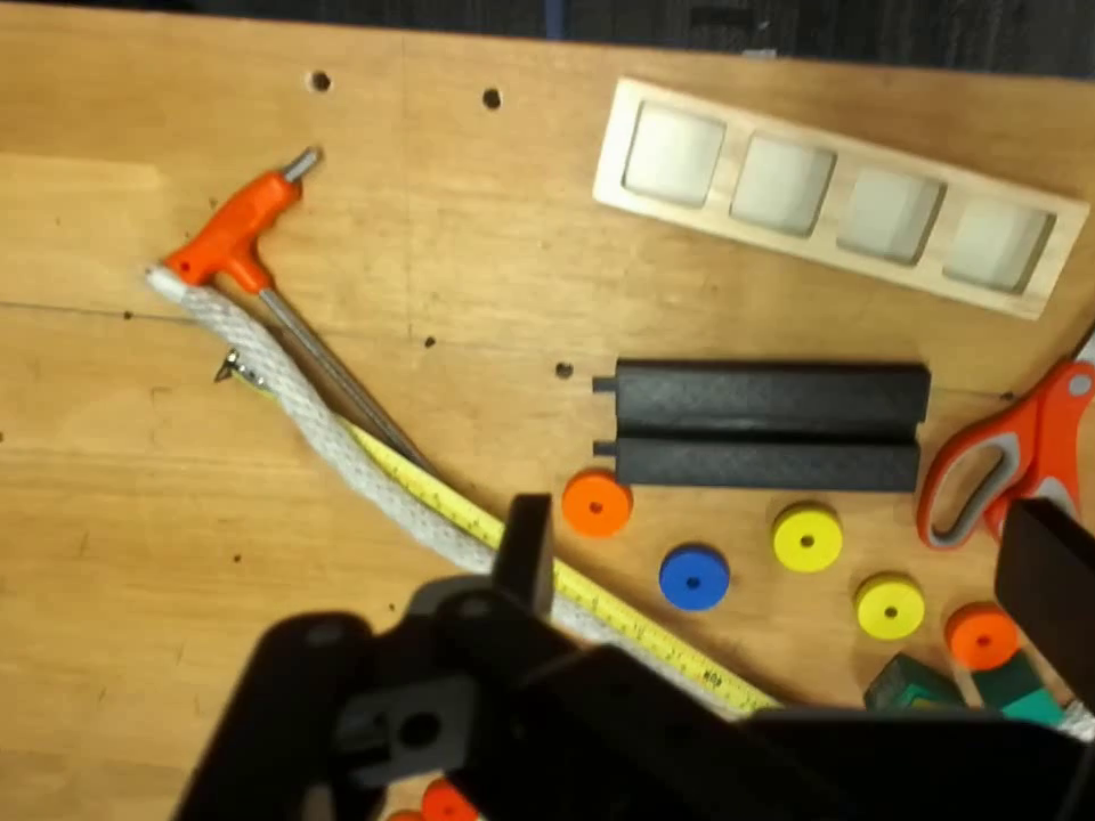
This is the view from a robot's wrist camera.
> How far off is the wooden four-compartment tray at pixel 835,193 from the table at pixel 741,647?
Looks like 258 mm.
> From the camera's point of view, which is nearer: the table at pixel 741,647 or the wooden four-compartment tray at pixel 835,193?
The wooden four-compartment tray is the nearer one.
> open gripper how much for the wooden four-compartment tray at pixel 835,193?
That'd be about 56 mm.
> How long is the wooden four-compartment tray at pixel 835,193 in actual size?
It comes to about 221 mm.
